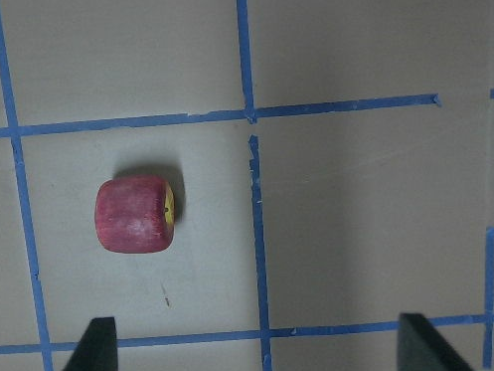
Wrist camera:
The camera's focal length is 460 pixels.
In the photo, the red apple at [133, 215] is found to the left of the gripper.
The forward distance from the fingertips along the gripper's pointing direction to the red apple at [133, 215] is 253 millimetres.
